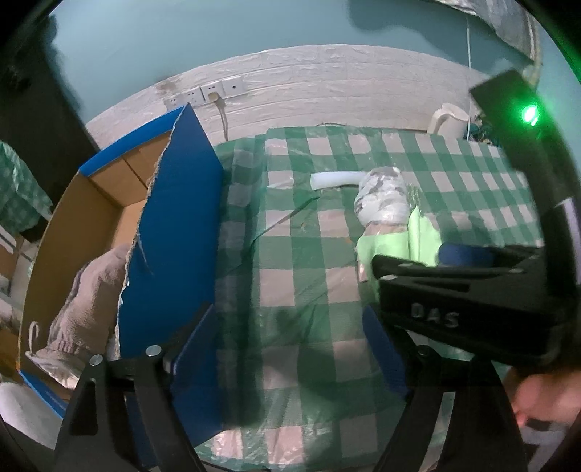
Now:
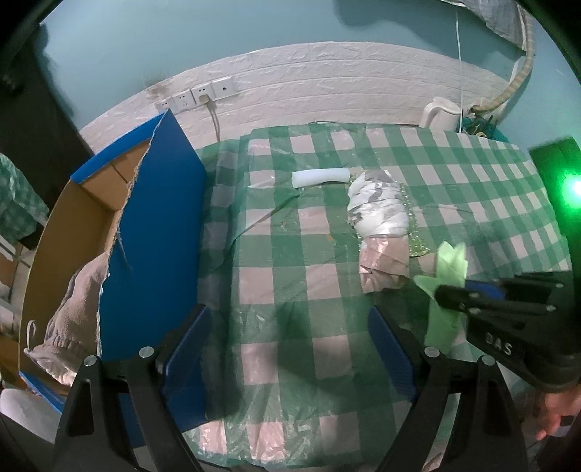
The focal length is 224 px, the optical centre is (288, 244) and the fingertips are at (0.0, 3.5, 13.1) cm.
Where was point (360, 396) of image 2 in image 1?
[377, 398]
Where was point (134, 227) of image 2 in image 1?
[154, 226]
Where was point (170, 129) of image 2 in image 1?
[189, 124]
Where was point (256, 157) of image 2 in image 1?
[273, 157]
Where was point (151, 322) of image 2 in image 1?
[171, 324]
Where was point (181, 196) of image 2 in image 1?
[199, 194]
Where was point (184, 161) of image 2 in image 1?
[201, 157]
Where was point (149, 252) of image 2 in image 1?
[170, 252]
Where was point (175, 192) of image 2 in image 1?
[194, 189]
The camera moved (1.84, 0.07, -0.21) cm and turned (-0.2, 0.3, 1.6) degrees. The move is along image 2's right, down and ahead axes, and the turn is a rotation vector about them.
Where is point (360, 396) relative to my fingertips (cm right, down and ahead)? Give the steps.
In image 1: (377, 398)
Lens distortion: too large to triangulate
Depth ~ 14.3 cm
Right of the camera ~ 5.8 cm
Down from the camera ~ 12.2 cm
Offset = (right, down, depth) - fingertips = (5.8, 12.2, 14.3) - (0.0, 3.5, 13.1) = (5.8, 8.7, 1.2) cm
Would the fingertips close on that exact spot? no
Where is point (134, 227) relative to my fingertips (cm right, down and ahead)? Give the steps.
In image 1: (154, 226)
Lens distortion: too large to triangulate
Depth ~ 12.1 cm
Right of the camera ~ -10.1 cm
Down from the camera ~ -1.1 cm
Offset = (right, down, depth) - fingertips = (-10.1, -1.1, 12.1) - (0.0, 3.5, 13.1) = (-10.1, -4.6, -1.0) cm
Would the fingertips close on that exact spot? no
